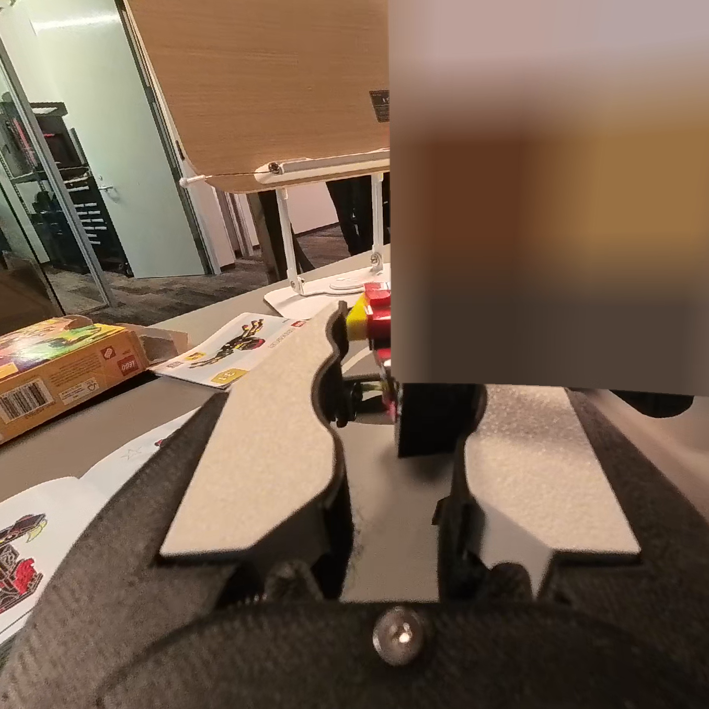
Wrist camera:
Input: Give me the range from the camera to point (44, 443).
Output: 0.35 metres.
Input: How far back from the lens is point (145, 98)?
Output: 3.77 metres.
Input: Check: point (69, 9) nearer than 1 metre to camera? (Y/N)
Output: N.
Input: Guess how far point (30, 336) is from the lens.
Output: 0.43 metres.
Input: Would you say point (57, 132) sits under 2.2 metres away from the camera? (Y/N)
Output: N.
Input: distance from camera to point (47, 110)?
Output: 4.41 metres.
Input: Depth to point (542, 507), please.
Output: 0.07 metres.
